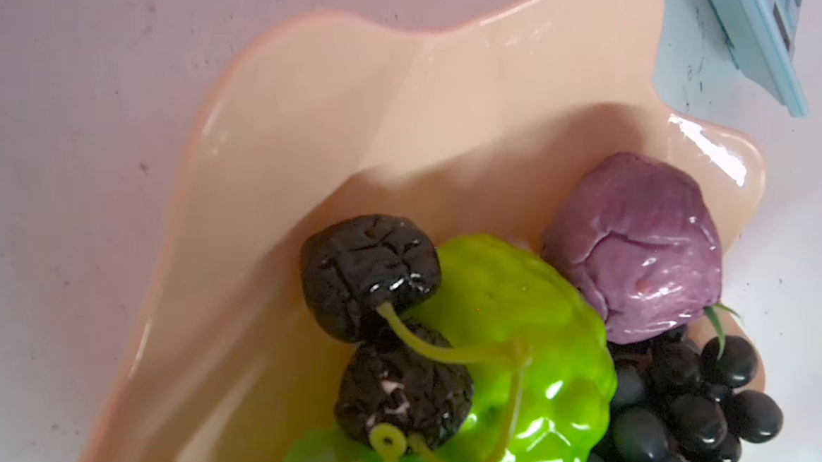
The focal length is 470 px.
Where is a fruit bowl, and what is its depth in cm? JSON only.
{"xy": [501, 83], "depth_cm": 12.1}
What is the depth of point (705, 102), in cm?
27.4
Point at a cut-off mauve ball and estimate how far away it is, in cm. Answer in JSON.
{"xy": [628, 239], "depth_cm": 13.8}
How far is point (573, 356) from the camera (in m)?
0.118
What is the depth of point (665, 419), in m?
0.167
